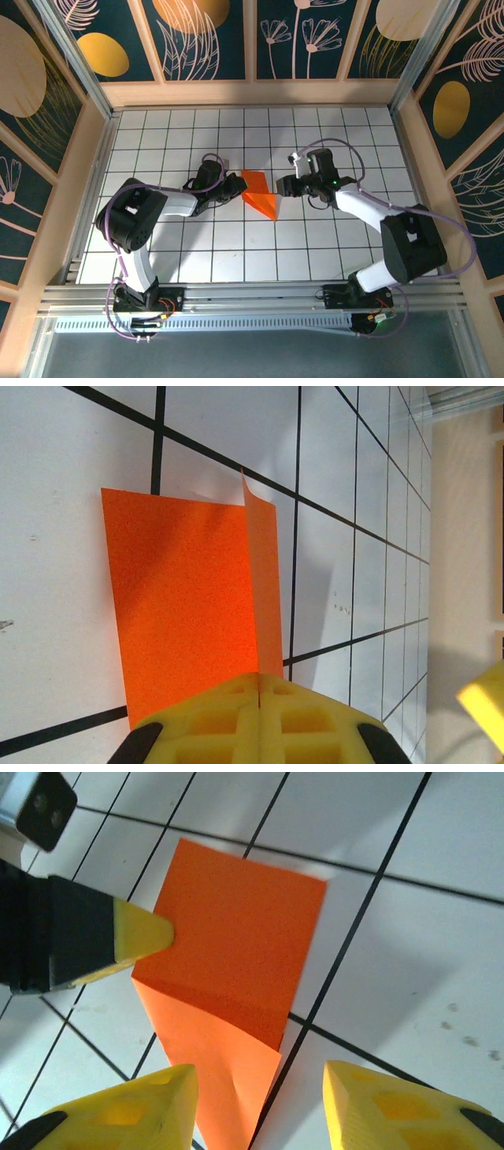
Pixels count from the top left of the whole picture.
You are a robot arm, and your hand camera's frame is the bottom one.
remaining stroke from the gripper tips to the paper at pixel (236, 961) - 11 centimeters
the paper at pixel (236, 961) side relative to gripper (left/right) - left
